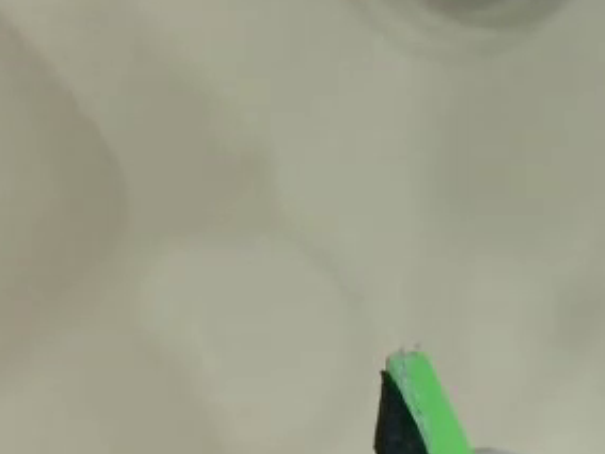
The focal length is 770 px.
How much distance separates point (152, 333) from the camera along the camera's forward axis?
0.942 feet

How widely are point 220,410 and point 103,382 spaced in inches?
1.81

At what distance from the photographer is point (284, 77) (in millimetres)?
296

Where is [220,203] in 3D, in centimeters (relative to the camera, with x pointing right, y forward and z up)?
(-3.1, 29.2, 0.9)

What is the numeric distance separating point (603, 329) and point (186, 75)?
0.669ft

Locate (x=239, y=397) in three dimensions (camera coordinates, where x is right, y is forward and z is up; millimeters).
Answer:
(-23, 292, -65)

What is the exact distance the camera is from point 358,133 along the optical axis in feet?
0.985

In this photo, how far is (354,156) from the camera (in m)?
0.300

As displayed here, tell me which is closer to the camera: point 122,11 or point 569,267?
point 122,11

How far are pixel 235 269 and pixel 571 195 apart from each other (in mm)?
144

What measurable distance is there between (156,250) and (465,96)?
0.137 m

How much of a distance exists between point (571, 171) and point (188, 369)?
176 mm

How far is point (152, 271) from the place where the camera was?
28.7cm

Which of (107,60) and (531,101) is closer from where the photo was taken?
(107,60)

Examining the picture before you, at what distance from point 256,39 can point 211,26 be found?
1.8 centimetres

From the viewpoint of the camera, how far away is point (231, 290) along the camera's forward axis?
0.957 feet

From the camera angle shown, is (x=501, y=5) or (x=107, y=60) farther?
(x=501, y=5)

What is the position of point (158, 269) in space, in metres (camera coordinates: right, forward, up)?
(-0.054, 0.288, -0.016)

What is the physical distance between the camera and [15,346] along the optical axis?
0.916 ft

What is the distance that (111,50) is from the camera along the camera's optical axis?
0.286 meters

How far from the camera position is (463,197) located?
1.005ft
